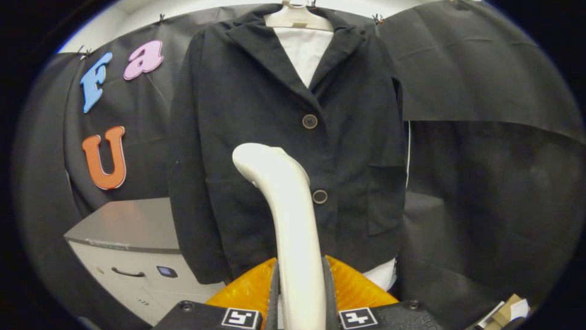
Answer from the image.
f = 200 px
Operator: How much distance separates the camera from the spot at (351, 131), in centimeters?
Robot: 29.6 centimeters from the camera.
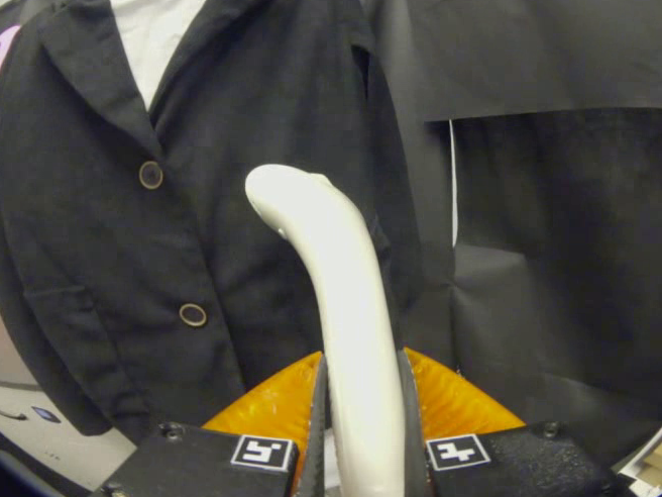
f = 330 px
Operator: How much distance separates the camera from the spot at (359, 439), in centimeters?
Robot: 9.6 centimeters from the camera.
